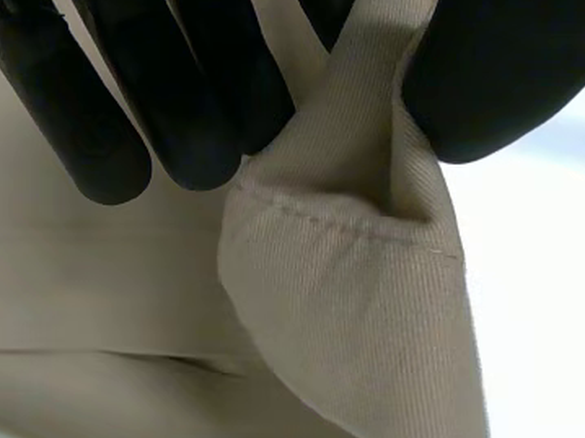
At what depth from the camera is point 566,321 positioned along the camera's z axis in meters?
0.305

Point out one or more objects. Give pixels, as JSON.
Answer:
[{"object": "tan hem", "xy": [364, 290]}]

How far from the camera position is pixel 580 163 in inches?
12.44

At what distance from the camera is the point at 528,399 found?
11.79 inches

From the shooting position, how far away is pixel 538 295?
307mm

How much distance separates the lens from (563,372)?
0.990 ft

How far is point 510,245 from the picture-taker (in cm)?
31.0
